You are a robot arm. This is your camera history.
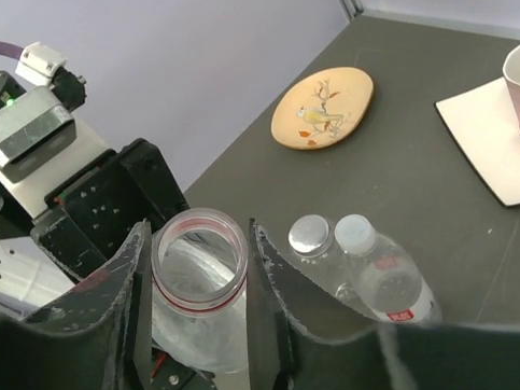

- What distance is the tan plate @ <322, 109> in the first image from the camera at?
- 80.5 cm
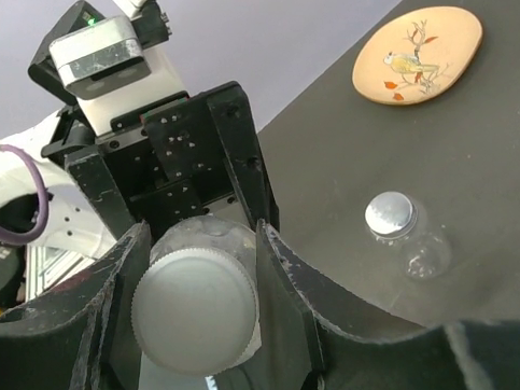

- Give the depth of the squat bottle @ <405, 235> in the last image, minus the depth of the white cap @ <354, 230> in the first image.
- 9.0 cm
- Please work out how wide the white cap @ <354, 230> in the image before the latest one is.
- 3.1 cm
